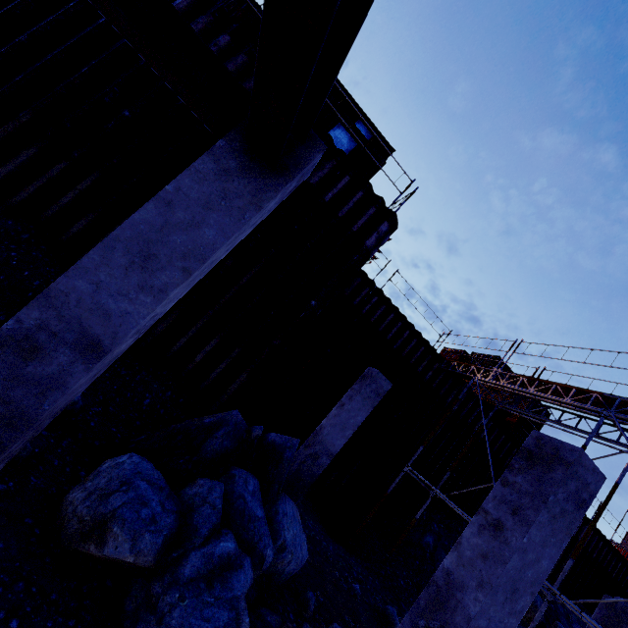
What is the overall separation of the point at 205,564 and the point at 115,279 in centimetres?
311

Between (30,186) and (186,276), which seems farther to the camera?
(30,186)

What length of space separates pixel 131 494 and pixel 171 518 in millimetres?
491

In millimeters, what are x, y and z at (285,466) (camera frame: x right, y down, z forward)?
(-541, 2853, 5871)

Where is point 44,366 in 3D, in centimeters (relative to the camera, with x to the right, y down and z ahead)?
(-190, 37, 221)

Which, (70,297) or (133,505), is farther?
(133,505)

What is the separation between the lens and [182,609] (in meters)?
2.96

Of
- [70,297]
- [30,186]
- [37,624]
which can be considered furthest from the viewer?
[30,186]

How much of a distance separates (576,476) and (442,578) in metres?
2.00

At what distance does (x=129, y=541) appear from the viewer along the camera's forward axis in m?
2.90

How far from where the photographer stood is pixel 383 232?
8.16m

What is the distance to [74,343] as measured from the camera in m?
2.26

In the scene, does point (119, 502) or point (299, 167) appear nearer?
point (299, 167)

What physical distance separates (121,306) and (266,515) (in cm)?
424

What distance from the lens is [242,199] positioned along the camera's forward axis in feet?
8.46

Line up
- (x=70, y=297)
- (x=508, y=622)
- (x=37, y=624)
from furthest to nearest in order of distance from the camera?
(x=508, y=622) > (x=37, y=624) > (x=70, y=297)

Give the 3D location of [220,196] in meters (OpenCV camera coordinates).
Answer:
(-0.76, -0.95, 2.53)

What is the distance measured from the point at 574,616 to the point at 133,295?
890 inches

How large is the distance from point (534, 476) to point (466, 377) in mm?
10135

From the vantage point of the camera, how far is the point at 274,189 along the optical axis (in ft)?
8.70

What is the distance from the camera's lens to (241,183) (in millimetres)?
2576

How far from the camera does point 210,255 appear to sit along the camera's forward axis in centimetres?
252

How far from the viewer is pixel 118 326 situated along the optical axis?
2340 millimetres
